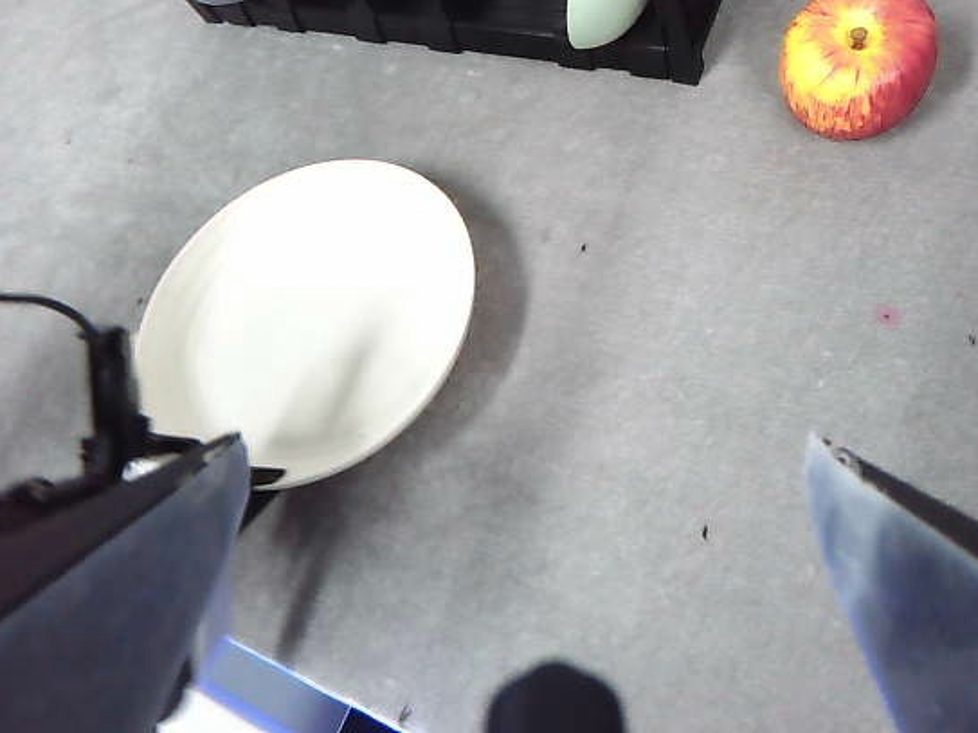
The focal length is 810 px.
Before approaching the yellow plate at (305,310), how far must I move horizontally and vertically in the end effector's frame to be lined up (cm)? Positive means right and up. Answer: [-14.3, -11.1]
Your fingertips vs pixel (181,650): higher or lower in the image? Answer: higher
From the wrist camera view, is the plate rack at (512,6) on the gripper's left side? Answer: yep
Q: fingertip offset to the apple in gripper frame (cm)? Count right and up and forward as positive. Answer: [+14.5, +4.0, +27.2]
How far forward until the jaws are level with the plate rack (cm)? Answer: 44.5
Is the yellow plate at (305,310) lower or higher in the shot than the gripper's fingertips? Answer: higher
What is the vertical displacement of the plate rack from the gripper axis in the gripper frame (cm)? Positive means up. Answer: +5.8
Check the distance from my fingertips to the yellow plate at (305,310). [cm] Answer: 38.2
